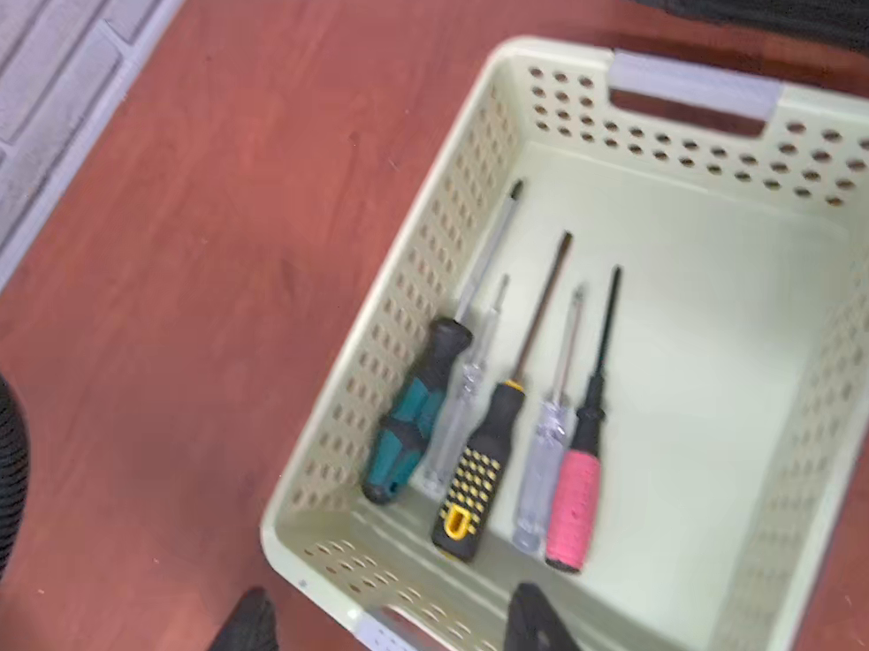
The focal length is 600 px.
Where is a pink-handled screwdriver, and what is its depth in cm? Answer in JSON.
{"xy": [580, 467], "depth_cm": 31.4}
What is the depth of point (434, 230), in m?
0.345
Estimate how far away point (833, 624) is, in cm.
27.4
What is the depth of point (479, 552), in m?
0.331
